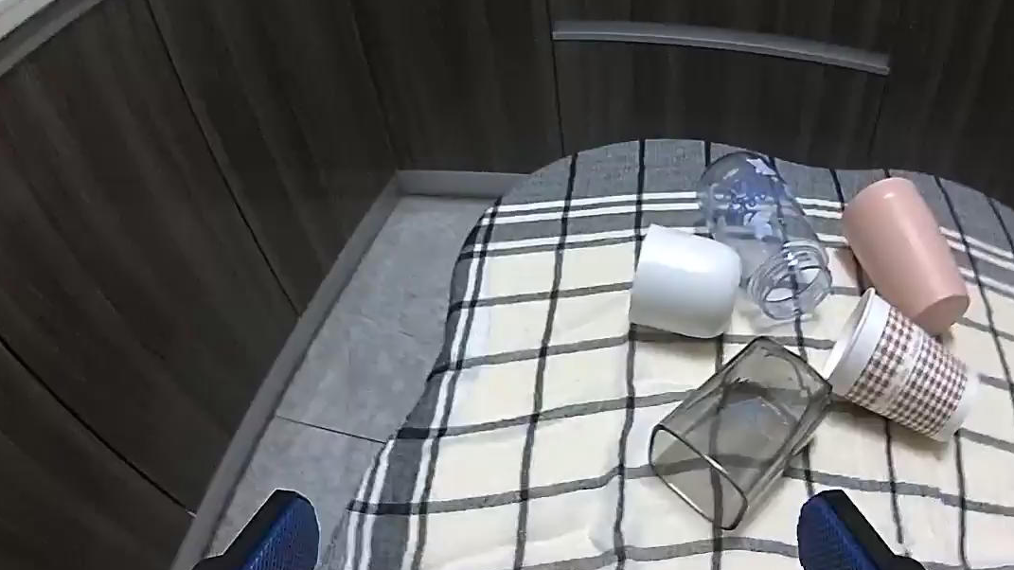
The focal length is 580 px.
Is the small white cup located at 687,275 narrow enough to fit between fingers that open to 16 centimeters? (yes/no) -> Yes
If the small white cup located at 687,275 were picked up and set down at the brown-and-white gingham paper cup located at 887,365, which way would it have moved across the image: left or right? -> right
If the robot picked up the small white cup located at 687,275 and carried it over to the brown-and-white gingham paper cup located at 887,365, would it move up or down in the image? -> down
